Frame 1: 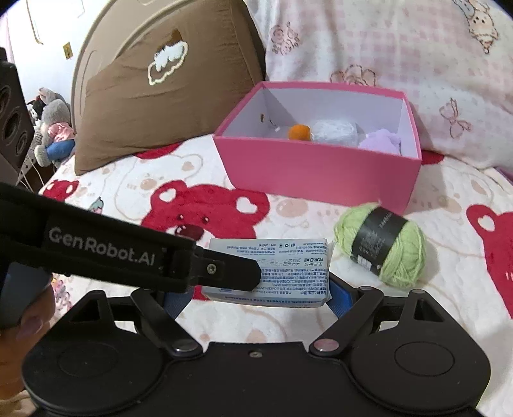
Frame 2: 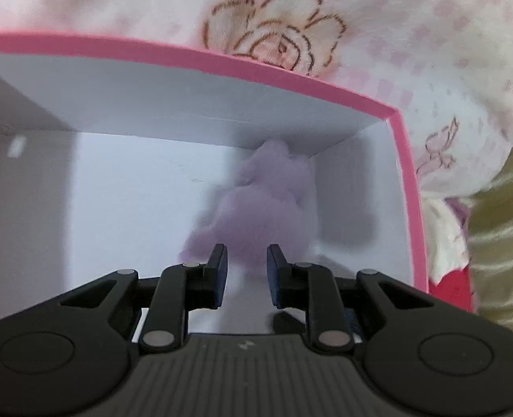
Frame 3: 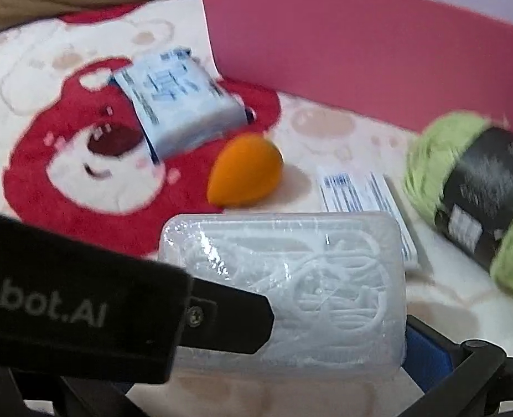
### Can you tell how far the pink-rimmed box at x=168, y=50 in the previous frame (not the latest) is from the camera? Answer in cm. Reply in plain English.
The range from the camera to the pink-rimmed box at x=168, y=50 in the previous frame (not the latest) is 11.4 cm.

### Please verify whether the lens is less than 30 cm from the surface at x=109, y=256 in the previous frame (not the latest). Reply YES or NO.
YES

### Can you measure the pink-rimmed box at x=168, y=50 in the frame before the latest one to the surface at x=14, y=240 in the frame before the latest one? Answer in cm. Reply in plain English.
The surface at x=14, y=240 in the frame before the latest one lies at a distance from the pink-rimmed box at x=168, y=50 in the frame before the latest one of about 15.0 cm.

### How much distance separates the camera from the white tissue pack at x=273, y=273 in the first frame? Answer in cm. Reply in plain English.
The camera's distance to the white tissue pack at x=273, y=273 in the first frame comes out to 11.5 cm.

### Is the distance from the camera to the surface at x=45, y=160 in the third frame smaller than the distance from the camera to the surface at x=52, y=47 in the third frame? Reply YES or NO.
YES

